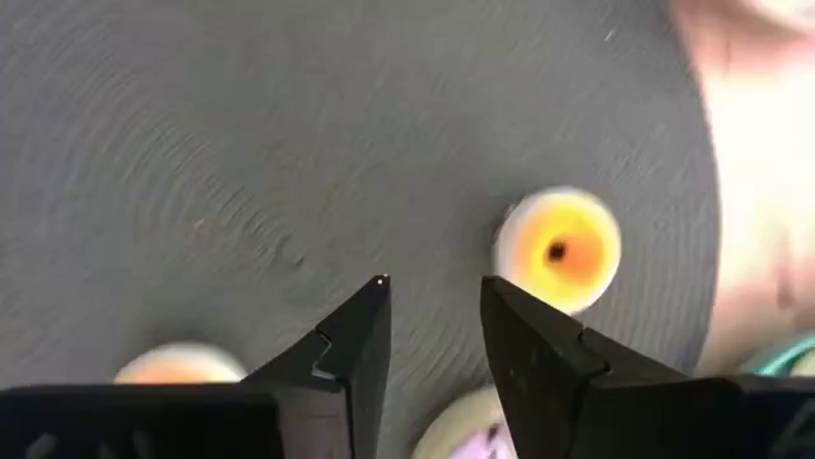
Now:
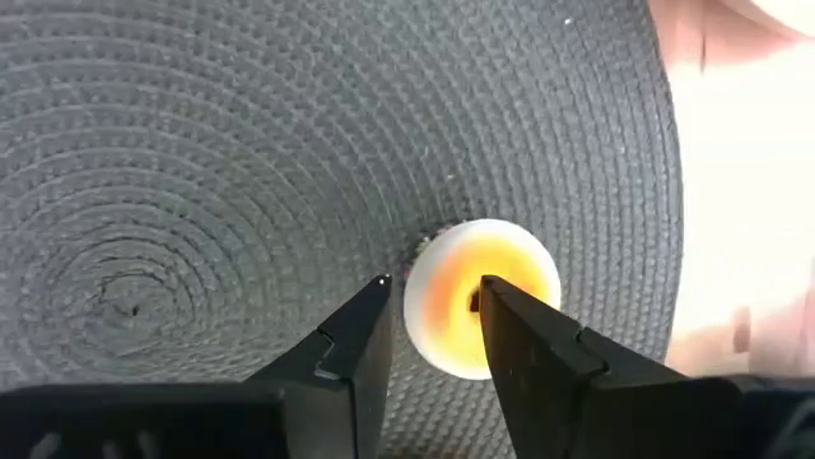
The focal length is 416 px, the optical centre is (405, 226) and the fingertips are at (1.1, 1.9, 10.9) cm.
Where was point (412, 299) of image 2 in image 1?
[502, 254]
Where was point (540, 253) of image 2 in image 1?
[602, 214]
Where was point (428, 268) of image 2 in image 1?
[512, 231]
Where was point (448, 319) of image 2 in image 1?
[530, 270]
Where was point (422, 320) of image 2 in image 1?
[510, 271]
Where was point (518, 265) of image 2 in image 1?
[583, 227]
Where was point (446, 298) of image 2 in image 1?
[526, 255]
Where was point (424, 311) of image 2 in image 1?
[511, 264]
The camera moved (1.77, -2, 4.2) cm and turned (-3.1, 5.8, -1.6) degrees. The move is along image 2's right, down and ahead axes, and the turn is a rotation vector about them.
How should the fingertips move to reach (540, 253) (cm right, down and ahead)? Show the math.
In image 1: (602, 214)
Lens distortion: small
Corrected for the turn = (602, 214) rotated by (3.1, -5.8, 1.6) degrees = (554, 197)
Shift in y = 197 - 253 = -56 px
Pixels from centre = 197 - 226 = -29 px
Depth = (focal length * move down - pixels from centre * move ahead) / shift = (416 * (-2) - (-29) * 4.2) / (-56) = (-832 - (-121.8)) / (-56) = -710.2 / (-56) = 12.7 cm
Right of the camera = (x - centre x) * depth / focal length = (540 - 405) * 12.7 / 416 = 4.1 cm
Down from the camera = (y - centre y) * depth / focal length = (253 - 226) * 12.7 / 416 = 0.8 cm
From the fingertips = (right, down, depth) - fingertips = (4.1, 0.8, 12.7) - (1.1, 1.9, 10.9) = (3.0, -1.1, 1.8) cm
Would closing now pinch that exact spot? no
